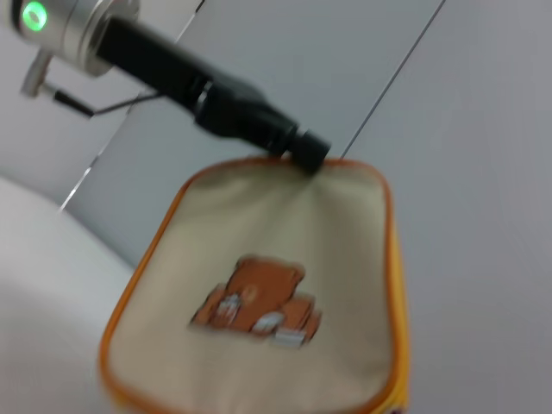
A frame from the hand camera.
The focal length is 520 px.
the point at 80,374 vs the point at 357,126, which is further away the point at 357,126
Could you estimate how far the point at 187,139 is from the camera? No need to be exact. around 822 mm
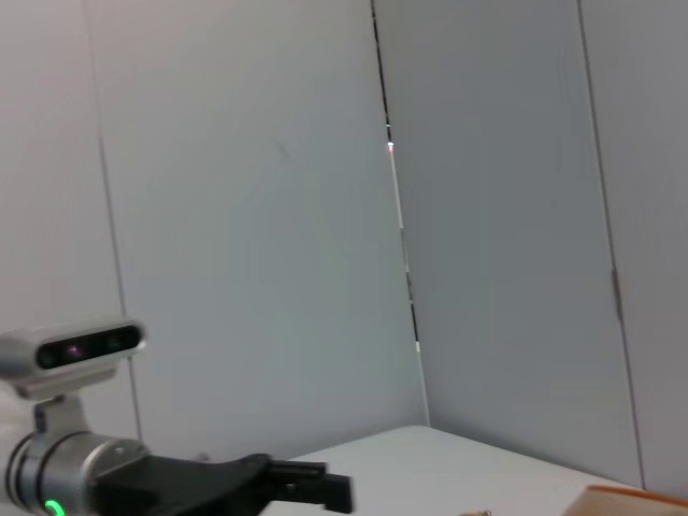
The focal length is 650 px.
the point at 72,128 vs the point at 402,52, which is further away the point at 402,52
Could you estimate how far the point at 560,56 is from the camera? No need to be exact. around 668 mm
